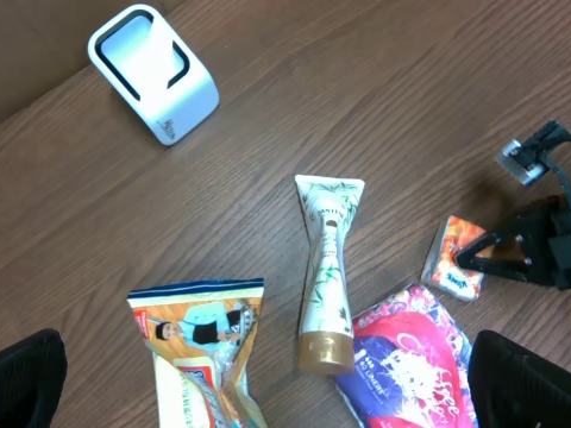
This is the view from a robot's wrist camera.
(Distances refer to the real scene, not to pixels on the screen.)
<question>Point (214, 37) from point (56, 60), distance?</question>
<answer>Approx. 0.197 metres</answer>
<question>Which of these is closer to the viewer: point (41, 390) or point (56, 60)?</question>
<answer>Point (41, 390)</answer>
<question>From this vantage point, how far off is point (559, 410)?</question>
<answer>Approx. 0.065 metres</answer>
